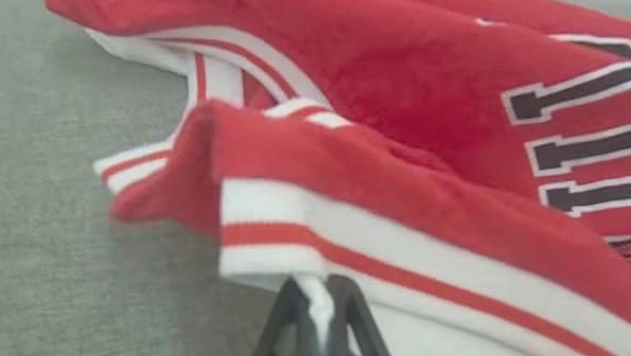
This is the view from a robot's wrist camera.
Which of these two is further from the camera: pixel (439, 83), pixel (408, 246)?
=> Pixel (439, 83).
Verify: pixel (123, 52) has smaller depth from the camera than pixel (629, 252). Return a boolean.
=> False
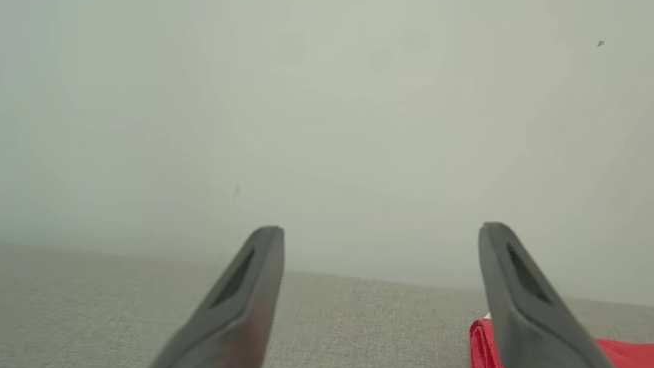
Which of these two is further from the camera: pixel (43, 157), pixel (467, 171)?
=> Pixel (43, 157).
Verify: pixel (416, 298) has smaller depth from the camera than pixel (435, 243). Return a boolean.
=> True
